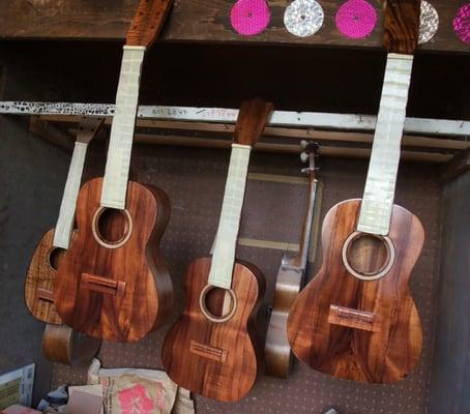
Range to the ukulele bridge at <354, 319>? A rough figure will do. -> around 106 centimeters
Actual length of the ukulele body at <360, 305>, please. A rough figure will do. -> around 30 centimeters
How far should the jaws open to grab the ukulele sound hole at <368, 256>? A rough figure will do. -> around 8 centimeters
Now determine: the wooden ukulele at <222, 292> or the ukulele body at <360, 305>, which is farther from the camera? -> the wooden ukulele
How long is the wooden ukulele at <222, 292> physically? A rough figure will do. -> around 56 centimeters
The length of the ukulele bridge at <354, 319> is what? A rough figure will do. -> around 9 centimeters
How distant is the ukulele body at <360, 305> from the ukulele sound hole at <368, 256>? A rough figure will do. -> around 9 centimeters
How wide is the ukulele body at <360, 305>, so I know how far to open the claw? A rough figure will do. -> around 20 centimeters
